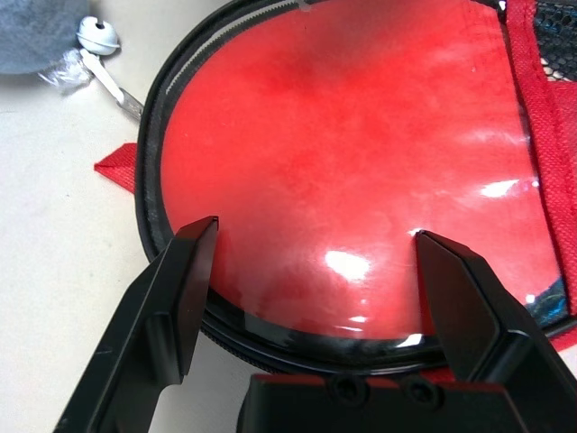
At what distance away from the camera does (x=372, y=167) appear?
147 millimetres

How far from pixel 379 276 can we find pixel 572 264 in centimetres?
7.0

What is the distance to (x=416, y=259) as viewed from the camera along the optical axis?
0.128 m

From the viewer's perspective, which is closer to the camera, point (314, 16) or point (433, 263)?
point (433, 263)

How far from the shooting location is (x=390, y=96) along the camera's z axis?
157mm

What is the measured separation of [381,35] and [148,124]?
4.49 inches

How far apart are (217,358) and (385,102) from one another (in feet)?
0.422

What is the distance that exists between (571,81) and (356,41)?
0.301ft

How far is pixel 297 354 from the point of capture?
0.121 metres

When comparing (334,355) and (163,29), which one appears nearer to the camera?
(334,355)

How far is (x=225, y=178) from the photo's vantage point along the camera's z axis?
0.140 m

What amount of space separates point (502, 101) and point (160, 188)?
0.147m

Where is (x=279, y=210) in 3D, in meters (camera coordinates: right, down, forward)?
(-0.003, -0.003, 0.135)

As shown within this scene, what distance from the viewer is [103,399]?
60 mm

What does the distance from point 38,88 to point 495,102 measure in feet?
0.757

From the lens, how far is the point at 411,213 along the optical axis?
0.140 m

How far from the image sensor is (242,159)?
142mm

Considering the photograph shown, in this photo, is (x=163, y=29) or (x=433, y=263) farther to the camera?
(x=163, y=29)

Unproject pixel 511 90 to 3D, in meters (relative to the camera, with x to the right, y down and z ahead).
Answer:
(0.096, -0.055, 0.151)

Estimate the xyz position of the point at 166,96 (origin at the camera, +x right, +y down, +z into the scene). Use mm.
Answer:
(-52, -52, 152)

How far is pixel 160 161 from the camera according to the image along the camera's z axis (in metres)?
0.144
